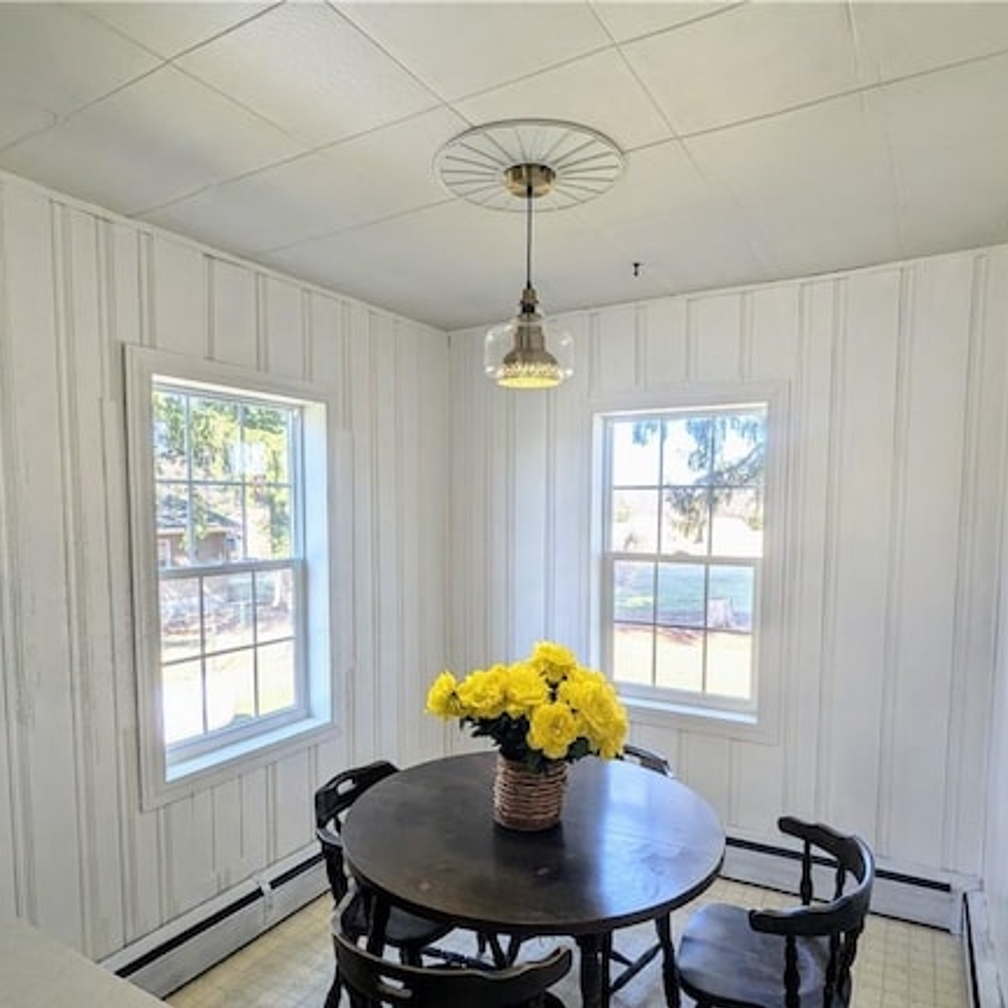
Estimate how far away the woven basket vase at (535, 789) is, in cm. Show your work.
Edges: (518, 761), (518, 832)
Real span ≈ 19.0 cm
Apparent span = 832 − 761 = 71 px
Focal length ≈ 720 px
Depth = focal length × real span ÷ apparent span = 720 × 19.0 ÷ 71 = 192.7 cm
